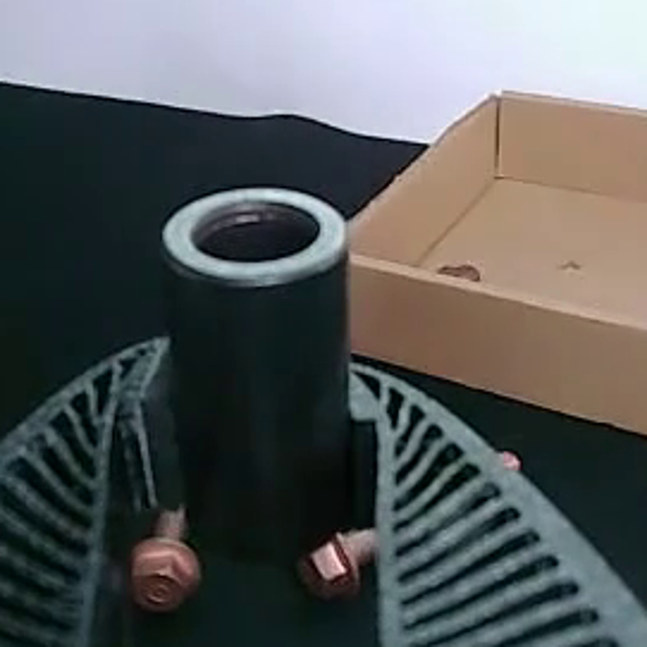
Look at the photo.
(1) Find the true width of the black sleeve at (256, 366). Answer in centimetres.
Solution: 1.9cm
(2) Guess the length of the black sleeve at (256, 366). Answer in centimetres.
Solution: 4.2cm
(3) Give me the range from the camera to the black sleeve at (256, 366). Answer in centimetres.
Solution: 11.0cm
